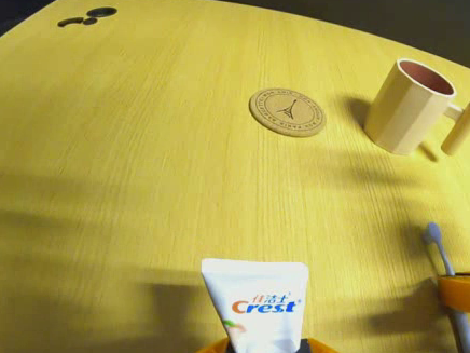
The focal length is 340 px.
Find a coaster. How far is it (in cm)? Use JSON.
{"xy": [286, 112], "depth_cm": 38.4}
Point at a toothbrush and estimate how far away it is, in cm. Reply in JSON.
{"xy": [468, 352], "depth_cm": 23.6}
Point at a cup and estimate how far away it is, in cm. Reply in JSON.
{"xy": [410, 107], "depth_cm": 34.3}
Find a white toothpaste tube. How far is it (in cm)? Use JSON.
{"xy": [262, 325], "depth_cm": 11.7}
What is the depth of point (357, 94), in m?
0.462
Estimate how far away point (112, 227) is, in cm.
24.0
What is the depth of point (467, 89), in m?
0.606
